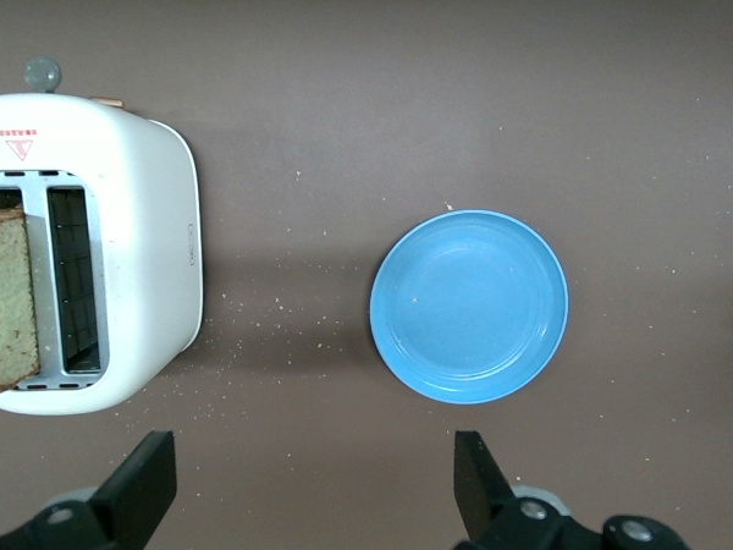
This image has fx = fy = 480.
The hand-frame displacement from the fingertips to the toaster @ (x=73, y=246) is 18.8 centimeters left, 5.8 centimeters up and 18.4 centimeters forward.
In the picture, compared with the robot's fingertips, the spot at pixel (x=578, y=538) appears lower.
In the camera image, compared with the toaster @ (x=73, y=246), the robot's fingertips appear lower.
